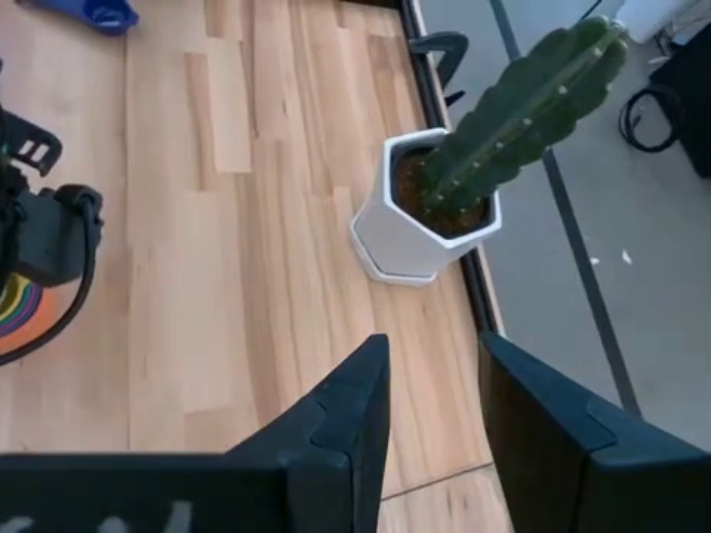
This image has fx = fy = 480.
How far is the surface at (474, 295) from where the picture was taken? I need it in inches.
23.9 in

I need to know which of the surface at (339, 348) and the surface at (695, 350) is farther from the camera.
the surface at (695, 350)

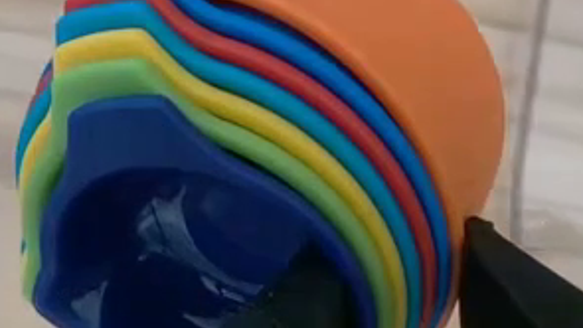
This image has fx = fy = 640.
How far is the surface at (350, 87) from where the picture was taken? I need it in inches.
3.4 in

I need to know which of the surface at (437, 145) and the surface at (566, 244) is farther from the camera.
the surface at (566, 244)

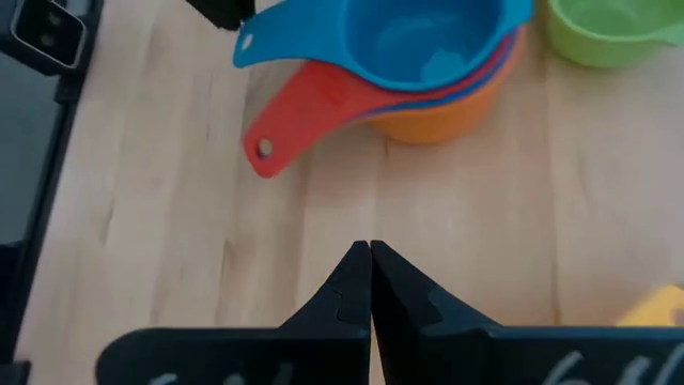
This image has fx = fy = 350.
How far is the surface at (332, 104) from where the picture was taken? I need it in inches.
5.9 in

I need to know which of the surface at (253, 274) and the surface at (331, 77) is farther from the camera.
the surface at (253, 274)

